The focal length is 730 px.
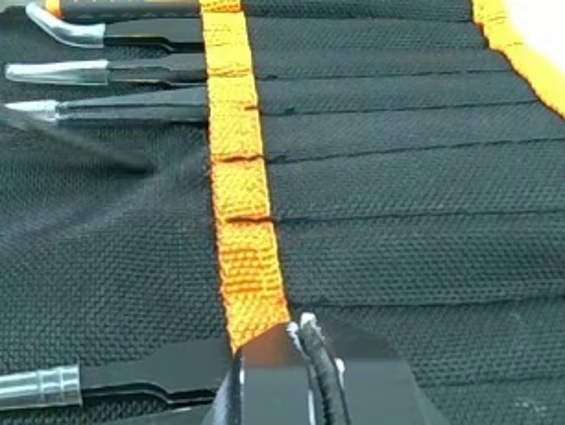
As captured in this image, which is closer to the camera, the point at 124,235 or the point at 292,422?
the point at 292,422

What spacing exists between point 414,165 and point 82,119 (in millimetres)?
70

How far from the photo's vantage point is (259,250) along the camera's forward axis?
127mm

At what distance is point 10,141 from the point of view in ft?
0.496

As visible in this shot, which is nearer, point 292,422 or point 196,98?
point 292,422

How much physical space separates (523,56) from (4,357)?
0.441 feet

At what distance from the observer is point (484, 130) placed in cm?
15.3

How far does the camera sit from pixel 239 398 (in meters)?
0.073

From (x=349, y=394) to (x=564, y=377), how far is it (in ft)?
0.191

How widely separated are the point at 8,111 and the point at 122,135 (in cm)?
2.5

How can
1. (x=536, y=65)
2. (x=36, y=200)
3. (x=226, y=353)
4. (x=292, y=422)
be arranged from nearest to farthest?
(x=292, y=422)
(x=226, y=353)
(x=36, y=200)
(x=536, y=65)

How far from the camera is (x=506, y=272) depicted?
12.8 cm

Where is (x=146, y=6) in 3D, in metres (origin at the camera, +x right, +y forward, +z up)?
(-0.034, 0.187, 0.051)

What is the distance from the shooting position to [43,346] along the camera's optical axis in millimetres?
115

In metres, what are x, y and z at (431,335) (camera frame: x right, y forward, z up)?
(0.024, 0.120, -0.020)

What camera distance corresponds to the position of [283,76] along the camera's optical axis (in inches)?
6.61

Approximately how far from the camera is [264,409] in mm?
70

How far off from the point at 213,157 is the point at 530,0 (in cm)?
12.2

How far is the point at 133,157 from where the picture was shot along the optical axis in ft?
0.489

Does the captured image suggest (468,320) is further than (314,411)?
Yes

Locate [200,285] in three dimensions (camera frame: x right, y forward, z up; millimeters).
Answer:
(-14, 125, -13)

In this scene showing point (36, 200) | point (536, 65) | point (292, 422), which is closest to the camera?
point (292, 422)
